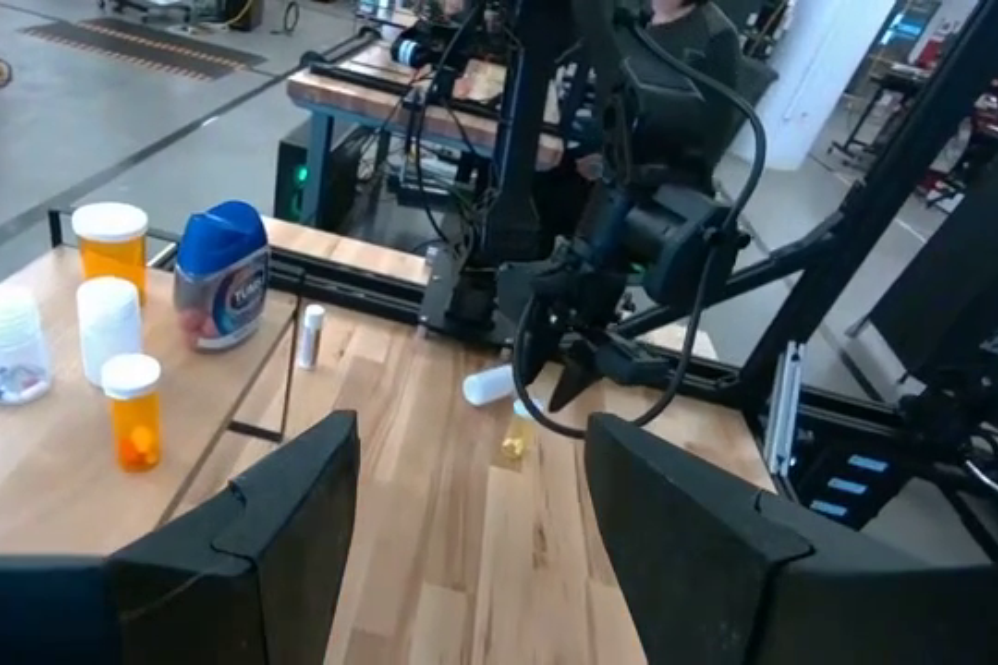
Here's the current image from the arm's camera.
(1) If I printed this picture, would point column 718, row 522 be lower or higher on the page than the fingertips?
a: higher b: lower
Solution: b
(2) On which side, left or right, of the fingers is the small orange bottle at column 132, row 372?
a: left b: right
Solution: a
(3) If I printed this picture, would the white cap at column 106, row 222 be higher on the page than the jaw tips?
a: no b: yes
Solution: b
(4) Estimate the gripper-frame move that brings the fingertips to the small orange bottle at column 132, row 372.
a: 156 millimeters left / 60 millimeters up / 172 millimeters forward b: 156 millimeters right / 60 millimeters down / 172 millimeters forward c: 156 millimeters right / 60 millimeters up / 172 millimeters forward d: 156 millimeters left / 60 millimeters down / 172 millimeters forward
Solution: d
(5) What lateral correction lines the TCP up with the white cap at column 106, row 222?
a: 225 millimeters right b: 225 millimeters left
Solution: b
